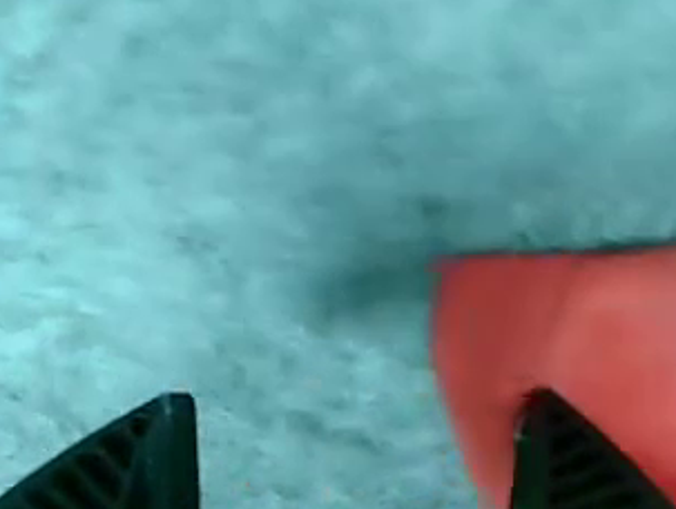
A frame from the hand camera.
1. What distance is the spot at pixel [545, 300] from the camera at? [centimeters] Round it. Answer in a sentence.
Relative to the camera, the spot at pixel [545, 300] sits at a depth of 13 cm.
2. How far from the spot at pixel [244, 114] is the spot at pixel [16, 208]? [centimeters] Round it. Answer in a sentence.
The spot at pixel [16, 208] and the spot at pixel [244, 114] are 3 cm apart.
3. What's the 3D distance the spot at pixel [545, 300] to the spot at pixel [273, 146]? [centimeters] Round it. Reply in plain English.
Straight-line distance, the spot at pixel [545, 300] to the spot at pixel [273, 146]: 4 cm.
